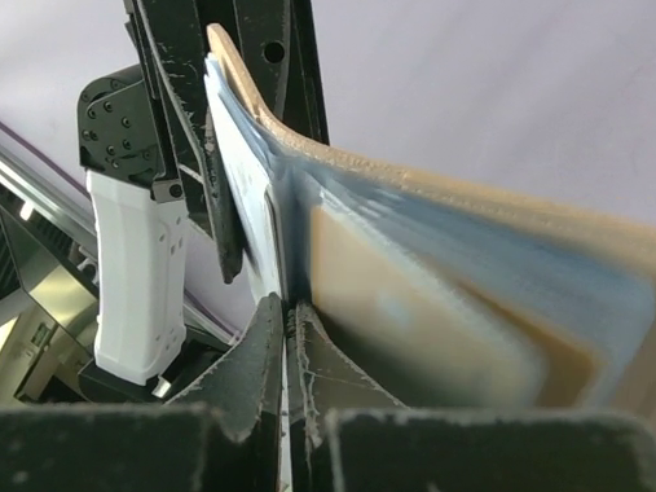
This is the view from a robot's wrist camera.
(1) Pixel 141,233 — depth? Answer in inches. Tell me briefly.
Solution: Roughly 14.4 inches.
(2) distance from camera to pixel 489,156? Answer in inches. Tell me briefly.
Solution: 25.0 inches, roughly.
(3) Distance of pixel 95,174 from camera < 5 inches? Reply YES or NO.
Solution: NO
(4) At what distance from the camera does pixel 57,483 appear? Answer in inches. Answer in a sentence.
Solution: I'd say 1.2 inches.
